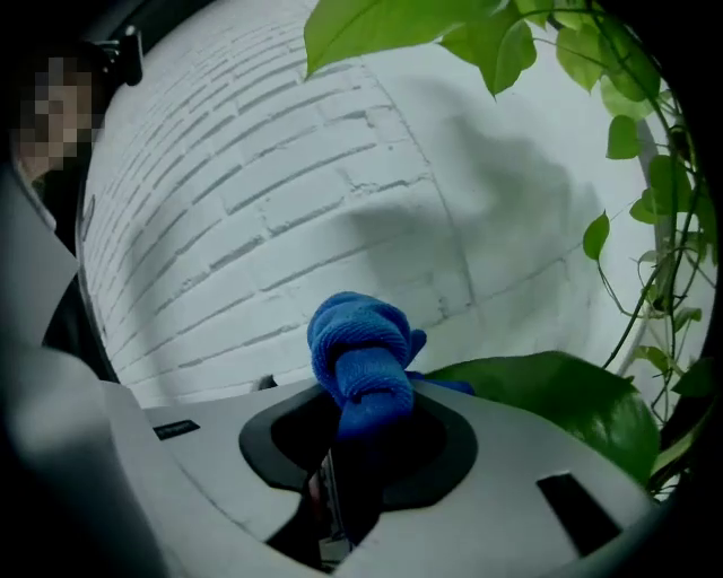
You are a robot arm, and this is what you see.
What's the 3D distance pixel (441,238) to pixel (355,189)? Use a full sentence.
Pixel (441,238) and pixel (355,189) sit about 14.0cm from each other.

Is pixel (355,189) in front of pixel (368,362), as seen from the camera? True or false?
false

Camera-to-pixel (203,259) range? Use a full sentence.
Measured from the camera, pixel (203,259) is 23.1cm away.

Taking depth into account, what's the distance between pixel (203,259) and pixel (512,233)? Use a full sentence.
The estimated distance from pixel (512,233) to pixel (203,259) is 52.4cm.

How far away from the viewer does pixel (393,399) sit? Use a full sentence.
From the viewpoint of this photo, pixel (393,399) is 6.3cm away.

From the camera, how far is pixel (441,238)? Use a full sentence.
The picture puts pixel (441,238) at a depth of 22.8cm.

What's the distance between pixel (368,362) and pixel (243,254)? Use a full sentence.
Measured point to point, pixel (368,362) and pixel (243,254) are 26.0cm apart.

